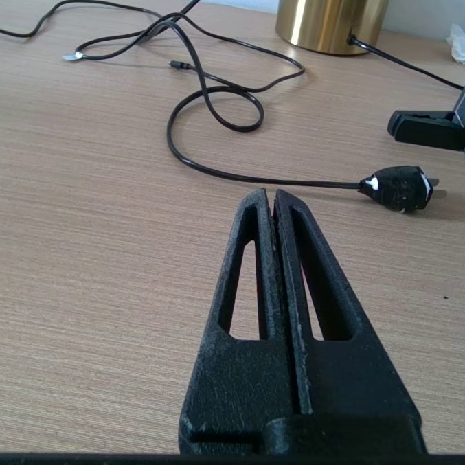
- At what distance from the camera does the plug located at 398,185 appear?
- 308 millimetres
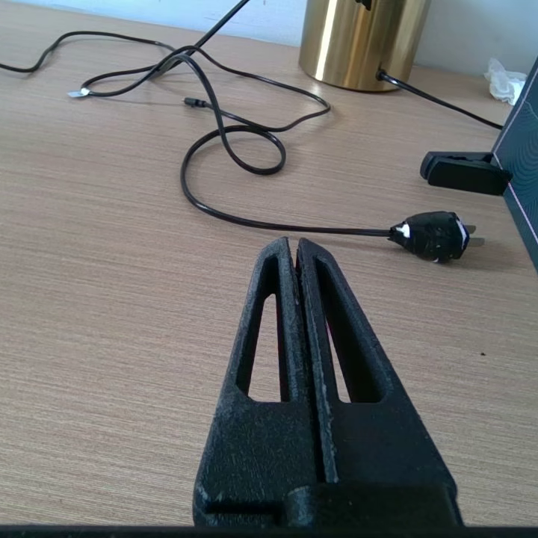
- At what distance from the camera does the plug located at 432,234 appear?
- 308 millimetres
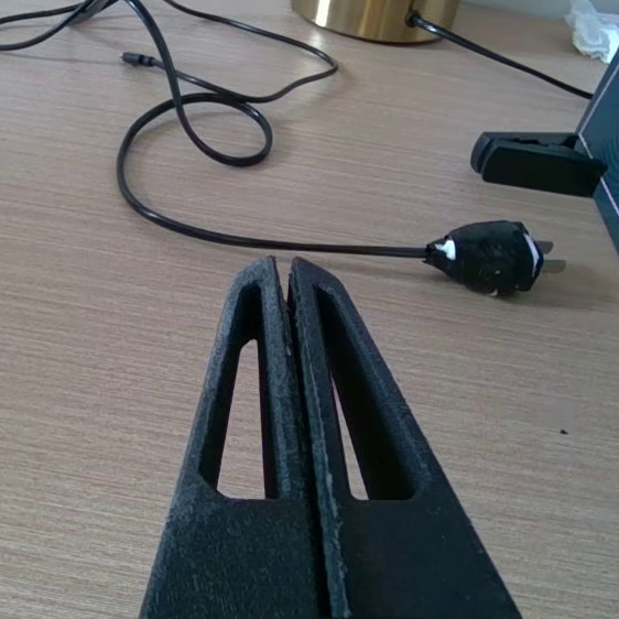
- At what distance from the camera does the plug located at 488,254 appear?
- 308 millimetres
